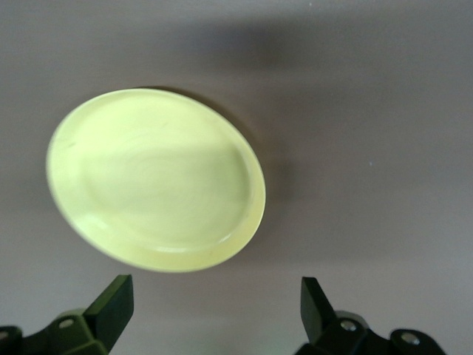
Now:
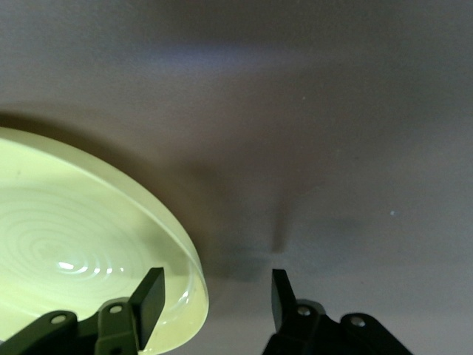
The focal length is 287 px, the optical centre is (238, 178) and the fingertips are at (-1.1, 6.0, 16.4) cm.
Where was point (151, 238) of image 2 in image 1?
[227, 161]
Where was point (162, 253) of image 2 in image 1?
[232, 177]
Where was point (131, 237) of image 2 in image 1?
[212, 162]
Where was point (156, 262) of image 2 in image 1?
[226, 187]
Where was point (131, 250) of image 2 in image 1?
[210, 174]
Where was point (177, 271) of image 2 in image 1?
[239, 197]
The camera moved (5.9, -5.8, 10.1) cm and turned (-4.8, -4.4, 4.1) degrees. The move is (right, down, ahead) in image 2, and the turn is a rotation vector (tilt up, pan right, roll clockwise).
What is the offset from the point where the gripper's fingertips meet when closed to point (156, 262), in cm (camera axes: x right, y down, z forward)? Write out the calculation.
In image 1: (226, 187)
Lens distortion: small
Without the rotation = (226, 187) rotated by (4.8, 4.4, -4.1) degrees = (248, 163)
Parallax in y = 163 - 262 = -99 px
Pixels from centre = 163 - 178 = -15 px
Depth = (focal length * move down - pixels from centre * move ahead) / parallax = (287 * (-5.8) - (-15) * 10.1) / (-99) = (-1664.6 - (-151.5)) / (-99) = -1513.1 / (-99) = 15.3 cm
Right of the camera = (x - centre x) * depth / focal length = (156 - 238) * 15.3 / 287 = -4.4 cm
Down from the camera = (y - centre y) * depth / focal length = (262 - 178) * 15.3 / 287 = 4.5 cm
From the fingertips = (right, down, depth) - fingertips = (-4.4, 4.5, 15.3) - (-1.1, 6.0, 16.4) = (-3.3, -1.5, -1.1) cm
Between the fingers? maybe
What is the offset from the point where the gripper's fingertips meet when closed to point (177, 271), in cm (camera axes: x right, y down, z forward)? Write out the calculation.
In image 1: (239, 197)
Lens distortion: small
Without the rotation = (239, 197) rotated by (4.8, 4.4, -4.1) degrees = (262, 172)
Parallax in y = 172 - 271 = -99 px
Pixels from centre = 172 - 178 = -6 px
Depth = (focal length * move down - pixels from centre * move ahead) / parallax = (287 * (-5.8) - (-6) * 10.1) / (-99) = (-1664.6 - (-60.6)) / (-99) = -1604 / (-99) = 16.2 cm
Right of the camera = (x - centre x) * depth / focal length = (177 - 238) * 16.2 / 287 = -3.4 cm
Down from the camera = (y - centre y) * depth / focal length = (271 - 178) * 16.2 / 287 = 5.2 cm
From the fingertips = (right, down, depth) - fingertips = (-3.4, 5.2, 16.2) - (-1.1, 6.0, 16.4) = (-2.3, -0.8, -0.2) cm
Between the fingers? maybe
